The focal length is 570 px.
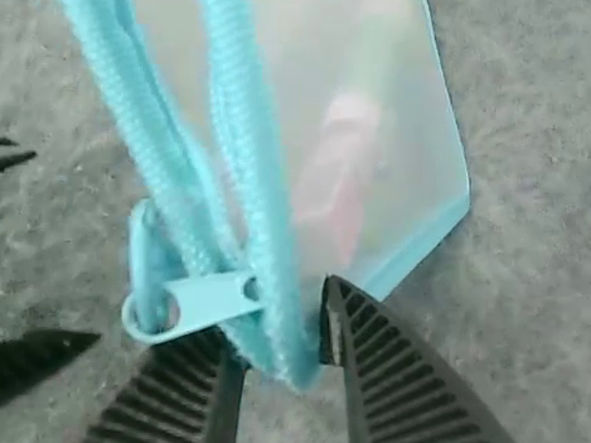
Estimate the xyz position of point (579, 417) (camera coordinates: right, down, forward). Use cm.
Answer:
(13.1, 9.0, 25.8)

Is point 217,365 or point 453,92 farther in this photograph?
point 453,92

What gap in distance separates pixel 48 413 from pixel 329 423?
0.362 feet

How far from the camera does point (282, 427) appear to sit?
0.784 feet

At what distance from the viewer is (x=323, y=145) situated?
0.255 metres

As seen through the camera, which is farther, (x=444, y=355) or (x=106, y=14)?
(x=444, y=355)

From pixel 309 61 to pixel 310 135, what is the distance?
37mm

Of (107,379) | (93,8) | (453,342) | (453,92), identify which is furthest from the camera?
(453,92)

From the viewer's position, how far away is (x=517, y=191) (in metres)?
0.280

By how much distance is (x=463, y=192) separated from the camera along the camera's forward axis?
0.894ft

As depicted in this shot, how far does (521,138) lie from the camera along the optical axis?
28.8 cm

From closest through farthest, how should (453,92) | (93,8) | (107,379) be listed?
(93,8) < (107,379) < (453,92)

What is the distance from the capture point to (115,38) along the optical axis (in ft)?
0.329

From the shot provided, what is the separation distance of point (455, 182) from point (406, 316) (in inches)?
2.73

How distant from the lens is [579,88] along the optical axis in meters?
0.300

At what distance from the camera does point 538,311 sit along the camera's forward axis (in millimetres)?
267

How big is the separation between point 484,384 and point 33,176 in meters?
0.216

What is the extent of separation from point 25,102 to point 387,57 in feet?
0.541

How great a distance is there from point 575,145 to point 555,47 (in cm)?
5.8

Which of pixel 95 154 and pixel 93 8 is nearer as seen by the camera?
pixel 93 8

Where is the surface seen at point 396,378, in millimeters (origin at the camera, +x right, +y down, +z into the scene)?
(18, 28, 100)

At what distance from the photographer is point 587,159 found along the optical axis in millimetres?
291

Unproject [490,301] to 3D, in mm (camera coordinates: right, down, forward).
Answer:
(92, 38, 264)
